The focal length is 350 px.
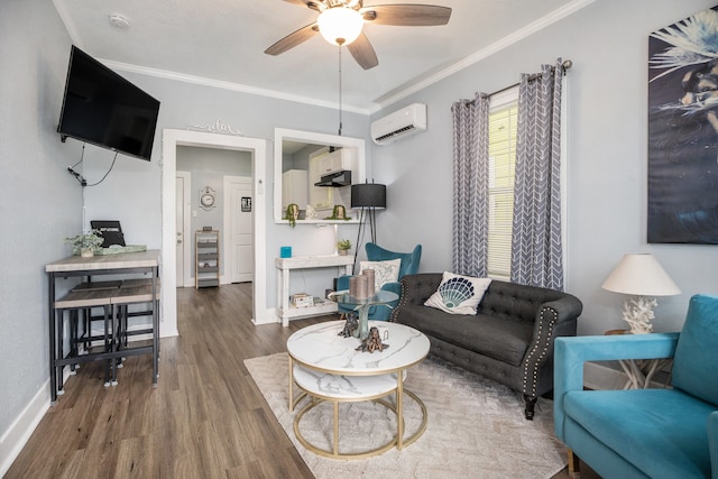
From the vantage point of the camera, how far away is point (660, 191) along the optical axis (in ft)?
6.89

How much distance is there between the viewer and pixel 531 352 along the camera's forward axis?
6.89 feet

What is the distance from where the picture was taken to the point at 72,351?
2.66m

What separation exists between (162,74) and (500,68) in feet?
11.1

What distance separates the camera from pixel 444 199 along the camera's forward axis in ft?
12.2

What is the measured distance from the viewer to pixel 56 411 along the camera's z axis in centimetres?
218

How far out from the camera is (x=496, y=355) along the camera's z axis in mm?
2238

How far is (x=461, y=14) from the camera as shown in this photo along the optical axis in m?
2.67

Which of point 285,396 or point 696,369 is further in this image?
point 285,396

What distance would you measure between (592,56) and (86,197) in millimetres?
4483

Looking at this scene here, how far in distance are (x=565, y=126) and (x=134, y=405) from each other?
3596 millimetres

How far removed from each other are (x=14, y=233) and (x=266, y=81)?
282 centimetres

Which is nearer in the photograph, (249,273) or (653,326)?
(653,326)

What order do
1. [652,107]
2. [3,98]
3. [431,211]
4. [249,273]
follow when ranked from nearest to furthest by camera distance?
[3,98], [652,107], [431,211], [249,273]

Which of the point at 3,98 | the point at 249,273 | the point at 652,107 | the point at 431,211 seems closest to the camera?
the point at 3,98

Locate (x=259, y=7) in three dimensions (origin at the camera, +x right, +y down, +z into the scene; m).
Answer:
(-0.73, -1.71, 2.55)

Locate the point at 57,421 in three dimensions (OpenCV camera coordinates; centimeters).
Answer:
(-180, 109, 207)

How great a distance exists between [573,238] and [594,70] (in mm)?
1194

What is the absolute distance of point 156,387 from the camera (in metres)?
2.52

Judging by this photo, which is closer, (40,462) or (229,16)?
(40,462)

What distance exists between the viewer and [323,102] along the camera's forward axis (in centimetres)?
455

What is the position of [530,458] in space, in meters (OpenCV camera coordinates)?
(0.86, 1.10, 1.75)

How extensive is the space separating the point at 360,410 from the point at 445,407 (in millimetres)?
547
